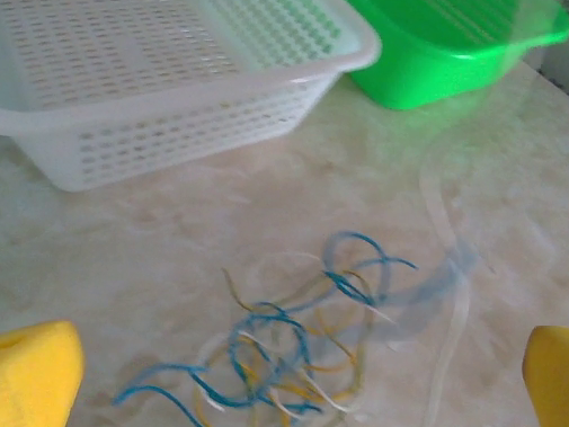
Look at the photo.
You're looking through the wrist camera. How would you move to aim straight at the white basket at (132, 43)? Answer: Left 0.156 m; up 0.011 m.
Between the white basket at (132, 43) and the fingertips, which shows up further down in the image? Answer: The fingertips.
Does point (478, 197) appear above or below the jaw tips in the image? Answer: Above.
